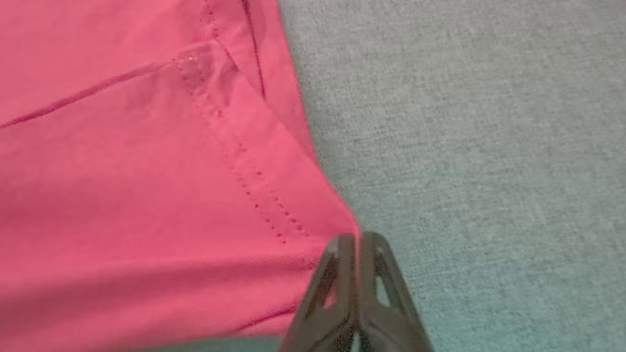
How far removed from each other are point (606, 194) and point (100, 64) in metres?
0.174

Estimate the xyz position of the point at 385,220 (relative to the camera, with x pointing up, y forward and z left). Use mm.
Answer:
(-13, 139, -22)

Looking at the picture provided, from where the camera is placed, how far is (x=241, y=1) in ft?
0.572

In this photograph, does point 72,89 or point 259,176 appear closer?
point 259,176

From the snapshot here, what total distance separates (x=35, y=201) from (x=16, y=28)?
0.088 m

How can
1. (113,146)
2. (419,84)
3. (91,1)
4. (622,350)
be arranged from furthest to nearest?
1. (91,1)
2. (419,84)
3. (113,146)
4. (622,350)

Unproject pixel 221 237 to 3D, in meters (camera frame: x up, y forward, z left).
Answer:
(-0.017, 0.126, 0.024)

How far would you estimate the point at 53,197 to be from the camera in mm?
134

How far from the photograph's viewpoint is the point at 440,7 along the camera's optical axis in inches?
7.20

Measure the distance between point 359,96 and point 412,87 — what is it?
1.9 cm

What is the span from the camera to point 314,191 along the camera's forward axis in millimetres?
124

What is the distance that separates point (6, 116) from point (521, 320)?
0.165 m

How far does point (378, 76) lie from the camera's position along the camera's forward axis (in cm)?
16.6

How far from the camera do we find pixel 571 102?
0.156 m

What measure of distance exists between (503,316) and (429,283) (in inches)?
0.87

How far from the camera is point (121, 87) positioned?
5.83 inches

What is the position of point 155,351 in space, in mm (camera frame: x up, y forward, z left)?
(-48, 128, 43)

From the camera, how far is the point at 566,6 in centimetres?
18.0

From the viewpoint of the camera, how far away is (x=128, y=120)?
0.470 ft

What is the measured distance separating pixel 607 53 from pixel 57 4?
211 millimetres

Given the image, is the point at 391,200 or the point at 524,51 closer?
the point at 391,200

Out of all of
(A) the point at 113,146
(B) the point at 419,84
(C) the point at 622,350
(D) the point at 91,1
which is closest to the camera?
(C) the point at 622,350
